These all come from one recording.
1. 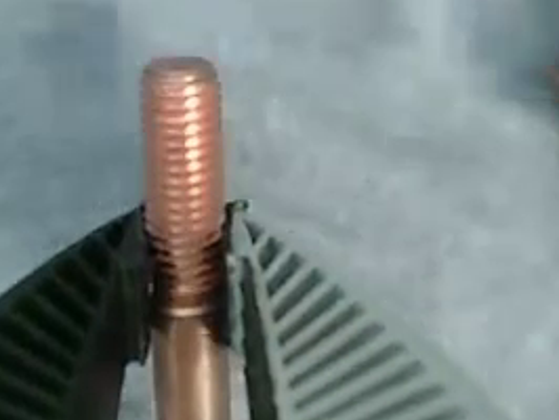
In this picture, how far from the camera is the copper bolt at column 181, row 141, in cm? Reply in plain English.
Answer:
Estimated at 11.3 cm.
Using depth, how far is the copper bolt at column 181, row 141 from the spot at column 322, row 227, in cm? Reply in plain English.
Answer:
I get 2.9 cm.
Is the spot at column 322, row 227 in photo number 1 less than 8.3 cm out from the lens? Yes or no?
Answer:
No
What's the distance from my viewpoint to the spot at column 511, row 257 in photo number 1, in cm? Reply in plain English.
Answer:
It's roughly 13.5 cm from the lens.
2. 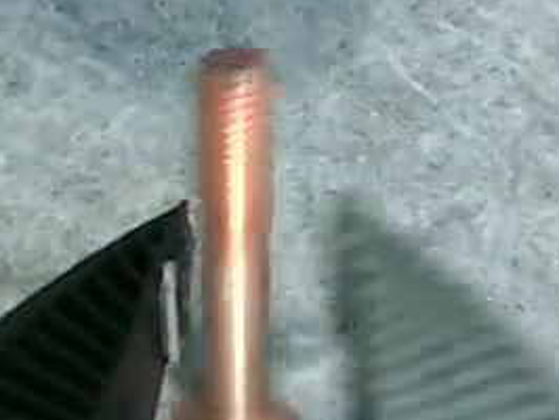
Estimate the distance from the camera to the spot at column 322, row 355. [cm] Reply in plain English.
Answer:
Close to 15.9 cm.
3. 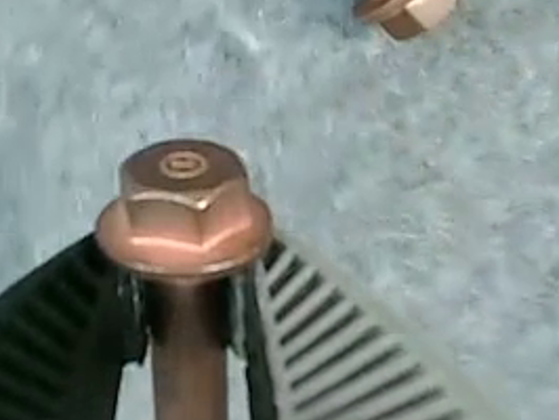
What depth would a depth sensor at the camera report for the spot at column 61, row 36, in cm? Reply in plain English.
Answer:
It's roughly 17.2 cm from the lens.
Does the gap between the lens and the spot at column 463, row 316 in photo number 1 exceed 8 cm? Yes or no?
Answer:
Yes
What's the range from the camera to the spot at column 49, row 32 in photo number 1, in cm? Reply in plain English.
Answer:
The depth is 12.0 cm.
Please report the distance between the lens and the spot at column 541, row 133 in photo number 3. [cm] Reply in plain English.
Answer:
It's 18.7 cm away.
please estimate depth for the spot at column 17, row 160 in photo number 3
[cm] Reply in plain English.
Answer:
Roughly 18.5 cm from the viewpoint.
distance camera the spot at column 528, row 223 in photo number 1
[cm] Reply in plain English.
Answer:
Its depth is about 13.3 cm.
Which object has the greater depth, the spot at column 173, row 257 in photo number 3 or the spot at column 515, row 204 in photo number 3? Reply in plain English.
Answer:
Probably the spot at column 515, row 204 in photo number 3.
